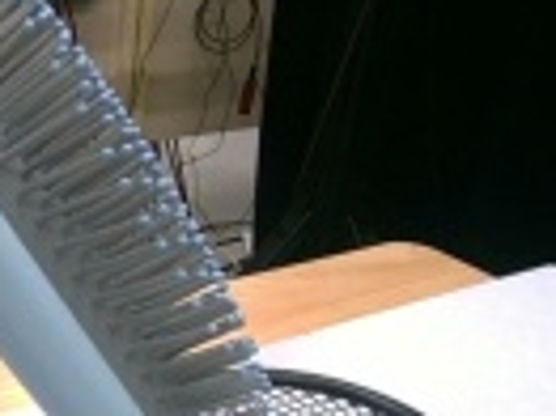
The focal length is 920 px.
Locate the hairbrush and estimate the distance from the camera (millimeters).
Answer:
(53,244), 147 millimeters

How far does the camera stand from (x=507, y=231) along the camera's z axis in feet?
5.157

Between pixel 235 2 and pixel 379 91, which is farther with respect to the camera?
pixel 235 2

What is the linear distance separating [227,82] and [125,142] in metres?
1.640

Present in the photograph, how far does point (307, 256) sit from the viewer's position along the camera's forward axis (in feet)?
5.072

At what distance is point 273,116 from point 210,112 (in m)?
0.306

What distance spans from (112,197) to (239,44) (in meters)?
1.635

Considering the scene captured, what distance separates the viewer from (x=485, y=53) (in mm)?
1542

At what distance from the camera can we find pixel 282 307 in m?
0.544

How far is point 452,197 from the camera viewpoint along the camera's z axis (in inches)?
64.19

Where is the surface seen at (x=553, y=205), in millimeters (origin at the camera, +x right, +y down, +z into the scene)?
(389, 4, 1507)

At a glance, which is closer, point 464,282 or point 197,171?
point 464,282

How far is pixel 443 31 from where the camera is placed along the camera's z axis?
1.489 meters

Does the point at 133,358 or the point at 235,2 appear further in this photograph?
the point at 235,2

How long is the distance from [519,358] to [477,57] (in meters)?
1.095

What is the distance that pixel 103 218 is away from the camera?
0.501ft

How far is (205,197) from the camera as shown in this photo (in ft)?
6.302

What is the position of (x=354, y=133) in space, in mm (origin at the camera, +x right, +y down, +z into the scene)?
(103, -107, 1469)
